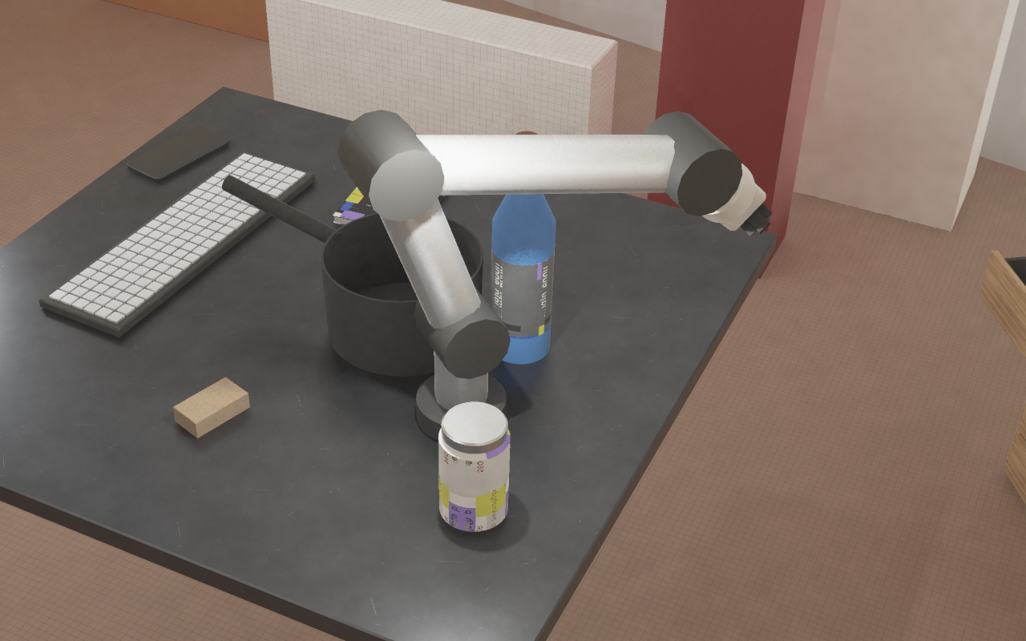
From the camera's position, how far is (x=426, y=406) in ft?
5.406

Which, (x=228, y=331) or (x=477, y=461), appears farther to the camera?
(x=228, y=331)

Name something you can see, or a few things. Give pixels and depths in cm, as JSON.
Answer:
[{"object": "jar", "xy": [474, 466], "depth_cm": 147.3}, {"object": "bottle", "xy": [523, 273], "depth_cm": 168.6}]

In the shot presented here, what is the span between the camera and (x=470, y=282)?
5.106ft

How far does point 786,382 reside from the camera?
2991 millimetres

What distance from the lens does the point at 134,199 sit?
2046mm

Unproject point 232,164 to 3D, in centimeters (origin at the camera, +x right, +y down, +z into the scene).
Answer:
(-41.4, -23.0, 209.8)

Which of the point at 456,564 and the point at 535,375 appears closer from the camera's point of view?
the point at 456,564

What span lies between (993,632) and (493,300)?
125.7 cm

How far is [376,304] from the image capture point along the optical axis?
1.679 meters

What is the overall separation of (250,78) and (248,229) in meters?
2.135

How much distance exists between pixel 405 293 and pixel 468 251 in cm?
11.6

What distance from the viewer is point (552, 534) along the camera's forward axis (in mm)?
1539

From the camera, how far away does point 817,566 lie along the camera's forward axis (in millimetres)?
2575

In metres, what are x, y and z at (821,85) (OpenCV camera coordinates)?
(0.736, -0.562, 3.397)

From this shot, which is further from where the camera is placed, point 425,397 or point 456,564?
point 425,397

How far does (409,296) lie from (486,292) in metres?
0.104

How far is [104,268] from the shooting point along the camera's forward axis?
6.173 feet
